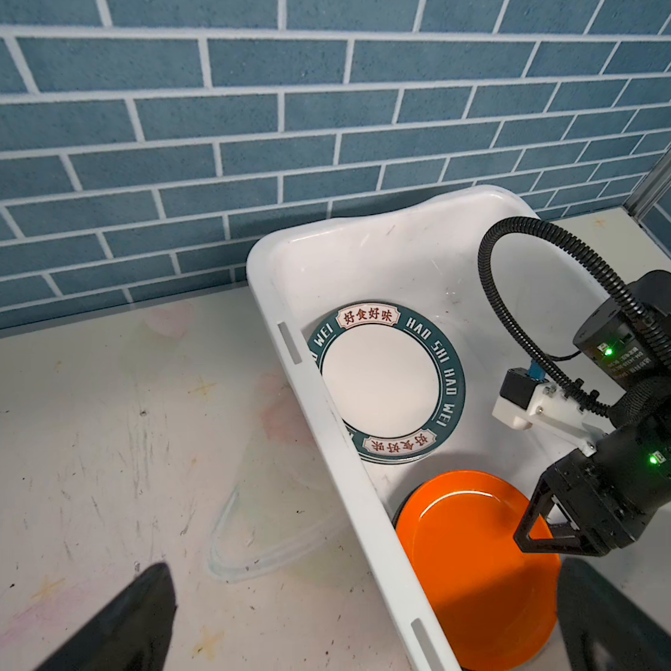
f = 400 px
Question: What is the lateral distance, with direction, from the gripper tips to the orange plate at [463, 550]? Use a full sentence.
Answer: The off-center distance of the orange plate at [463, 550] from the gripper centerline is 3.9 inches right.

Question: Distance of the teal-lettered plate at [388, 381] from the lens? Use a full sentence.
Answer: The teal-lettered plate at [388, 381] lies at roughly 17.7 inches from the camera.

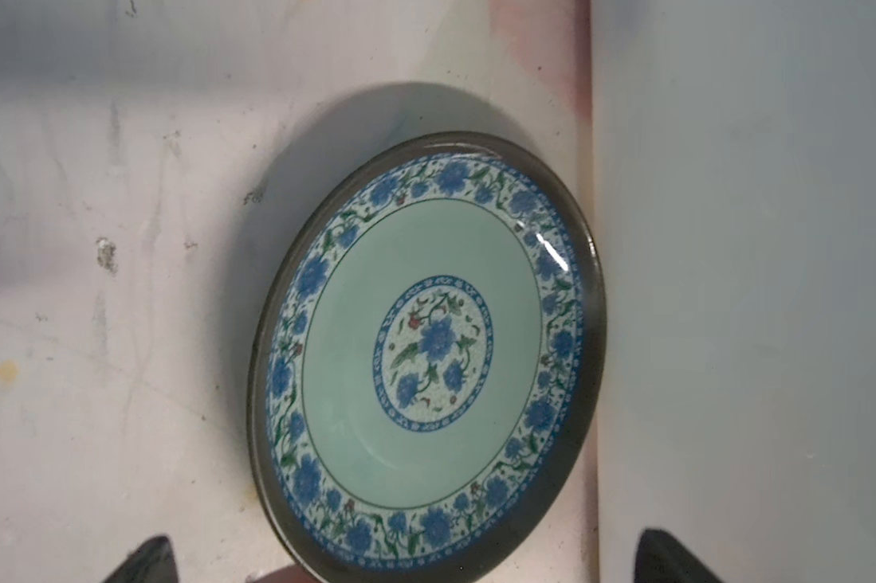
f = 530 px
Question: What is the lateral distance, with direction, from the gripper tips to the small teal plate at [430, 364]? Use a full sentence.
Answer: The off-center distance of the small teal plate at [430, 364] from the gripper centerline is 0.5 inches right.

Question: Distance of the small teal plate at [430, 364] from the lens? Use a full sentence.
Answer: The small teal plate at [430, 364] lies at roughly 7.8 inches from the camera.

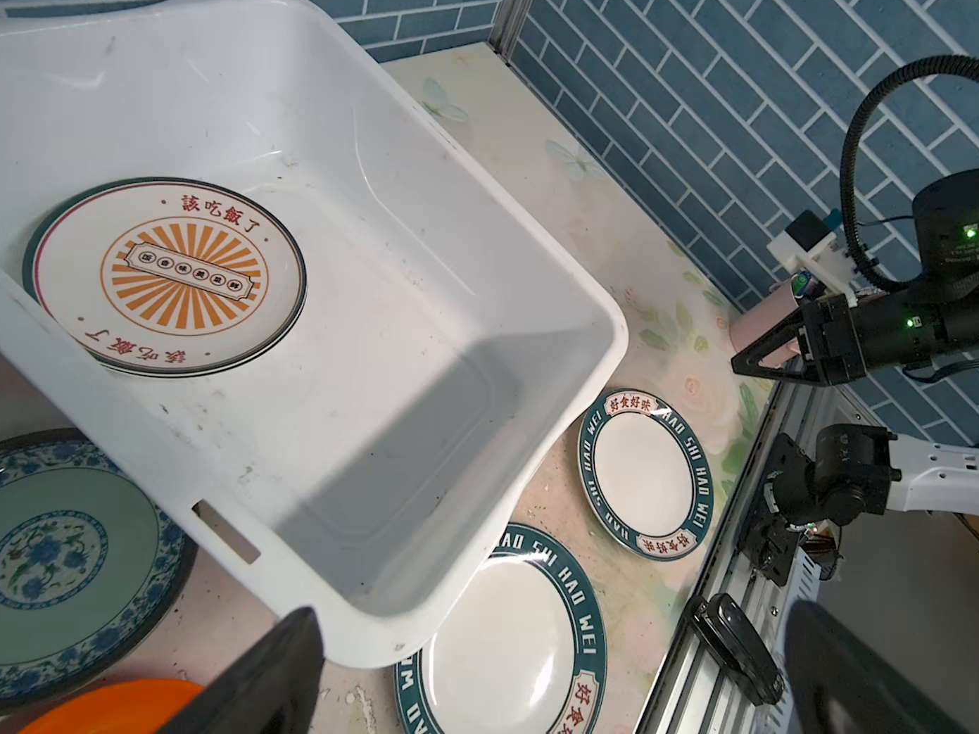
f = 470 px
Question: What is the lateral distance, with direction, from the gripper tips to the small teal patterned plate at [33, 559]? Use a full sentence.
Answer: The off-center distance of the small teal patterned plate from the gripper centerline is 12.6 inches left.

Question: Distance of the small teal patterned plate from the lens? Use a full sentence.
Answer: The small teal patterned plate lies at roughly 11.5 inches from the camera.

